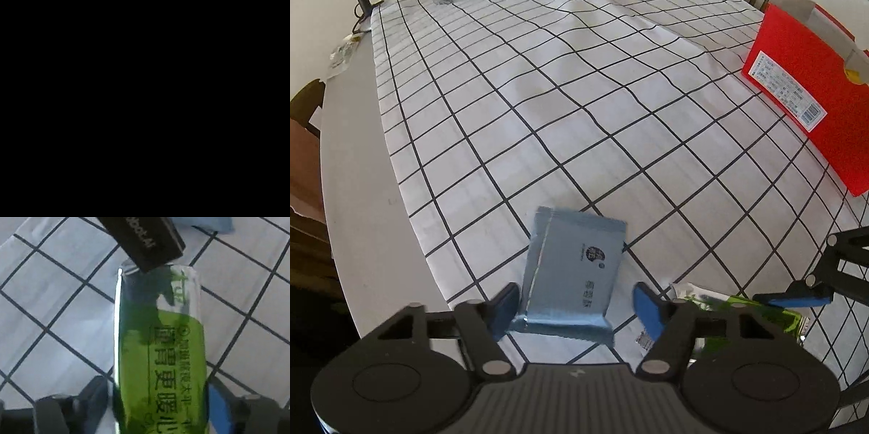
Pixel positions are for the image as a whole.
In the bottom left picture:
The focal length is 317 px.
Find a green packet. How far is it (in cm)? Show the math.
Location: (160, 361)
Edge pixels: (114, 370), (206, 367)
Size in the image = sqrt((206 - 114)^2 + (370 - 367)^2) = 92 px
True size: about 4.5 cm
Depth = focal length * true size / size in the image = 317 * 4.5 / 92 = 15.5 cm
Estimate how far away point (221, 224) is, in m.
0.208
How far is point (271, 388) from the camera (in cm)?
16.8
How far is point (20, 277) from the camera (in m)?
0.195
